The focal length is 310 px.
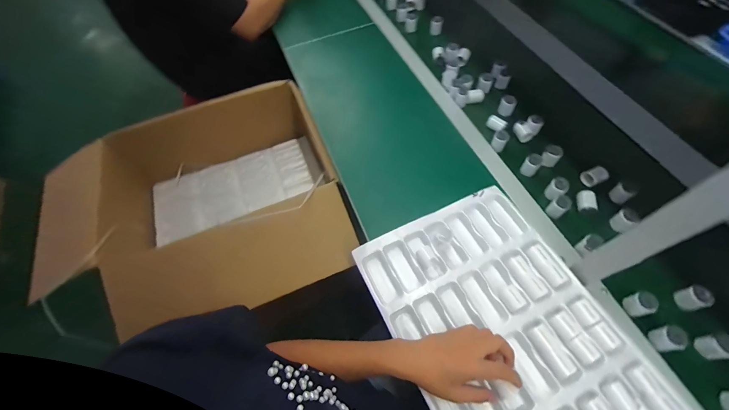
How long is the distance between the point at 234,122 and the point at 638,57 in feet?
4.423

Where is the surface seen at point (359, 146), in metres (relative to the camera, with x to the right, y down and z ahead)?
(-0.015, -0.162, 0.863)

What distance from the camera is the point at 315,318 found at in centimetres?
60.7

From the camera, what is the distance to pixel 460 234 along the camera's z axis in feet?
1.907

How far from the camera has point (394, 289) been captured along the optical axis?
1.810 feet

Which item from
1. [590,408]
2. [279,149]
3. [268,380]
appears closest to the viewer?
[268,380]

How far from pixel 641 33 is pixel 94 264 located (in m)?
1.623

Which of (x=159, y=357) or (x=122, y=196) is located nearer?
(x=159, y=357)

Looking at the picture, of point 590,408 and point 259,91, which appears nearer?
point 590,408

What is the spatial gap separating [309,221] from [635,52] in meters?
1.264

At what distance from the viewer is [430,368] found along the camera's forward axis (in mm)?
424

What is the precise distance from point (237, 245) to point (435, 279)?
1.537 feet

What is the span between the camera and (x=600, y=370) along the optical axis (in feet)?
1.497

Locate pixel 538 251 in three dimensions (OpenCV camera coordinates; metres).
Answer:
(0.303, 0.081, 0.544)

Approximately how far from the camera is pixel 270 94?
2.695ft

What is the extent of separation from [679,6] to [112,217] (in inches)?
61.43

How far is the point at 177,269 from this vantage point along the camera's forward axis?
64.4 centimetres

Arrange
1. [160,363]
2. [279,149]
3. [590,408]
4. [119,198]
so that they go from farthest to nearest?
[279,149] → [119,198] → [590,408] → [160,363]

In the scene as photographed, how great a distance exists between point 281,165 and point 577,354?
776 millimetres

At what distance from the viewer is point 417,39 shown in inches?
36.79

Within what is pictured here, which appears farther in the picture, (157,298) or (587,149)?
(587,149)

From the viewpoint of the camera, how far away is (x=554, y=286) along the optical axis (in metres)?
0.519

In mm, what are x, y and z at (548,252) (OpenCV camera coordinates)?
(319, 82, 542)
